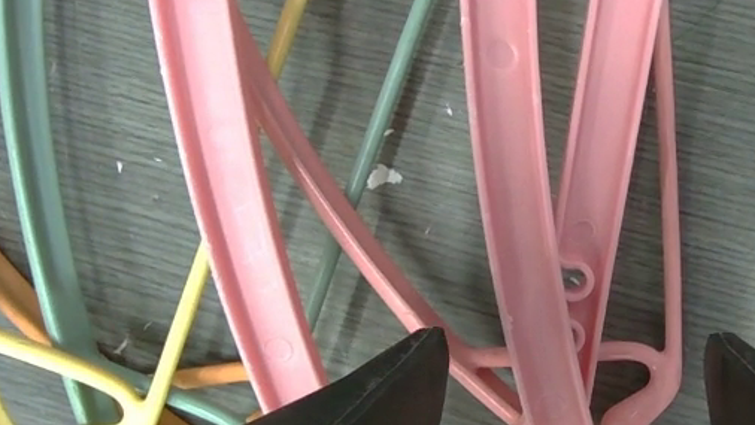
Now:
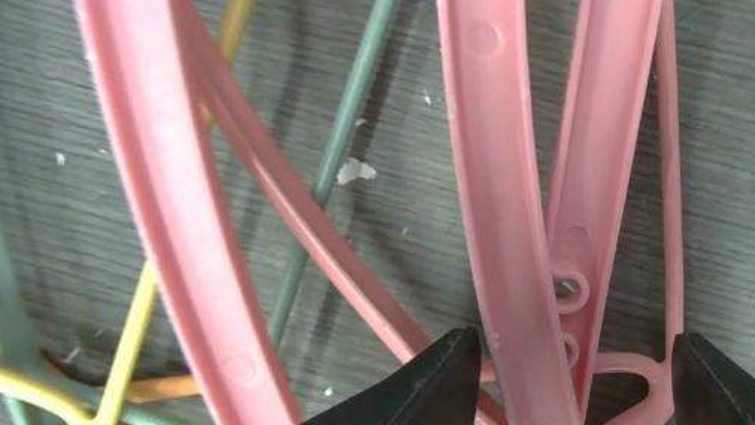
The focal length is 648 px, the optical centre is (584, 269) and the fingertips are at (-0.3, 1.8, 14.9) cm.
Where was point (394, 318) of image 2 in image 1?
[419, 309]
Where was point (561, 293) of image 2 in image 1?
[570, 285]
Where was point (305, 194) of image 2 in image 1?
[340, 196]
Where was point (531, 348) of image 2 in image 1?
[541, 335]
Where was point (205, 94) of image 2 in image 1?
[258, 110]
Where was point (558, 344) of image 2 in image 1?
[565, 330]
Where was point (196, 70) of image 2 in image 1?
[251, 89]
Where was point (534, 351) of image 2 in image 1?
[544, 338]
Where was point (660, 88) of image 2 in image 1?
[658, 100]
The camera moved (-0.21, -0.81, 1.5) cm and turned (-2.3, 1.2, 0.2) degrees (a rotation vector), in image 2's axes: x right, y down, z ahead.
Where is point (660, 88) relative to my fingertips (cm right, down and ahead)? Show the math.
In image 1: (658, 100)
Lens distortion: small
Without the rotation = (658, 100) rotated by (2.3, -1.2, -0.2) degrees = (644, 72)
Parallax in x = 644 - 660 = -16 px
Pixels from centre = 644 - 584 = 60 px
Depth = (focal length * move right - pixels from centre * move ahead) / parallax = (648 * (-0.21) - 60 * 1.5) / (-16) = (-136.08 - 90) / (-16) = -226.08 / (-16) = 14.1 cm
Right of the camera = (x - centre x) * depth / focal length = (660 - 584) * 14.1 / 648 = 1.7 cm
Down from the camera = (y - centre y) * depth / focal length = (88 - 269) * 14.1 / 648 = -3.9 cm
From the fingertips = (right, down, depth) - fingertips = (1.7, -3.9, 14.1) - (-0.3, 1.8, 14.9) = (2.0, -5.7, -0.8) cm
Between the fingers? no
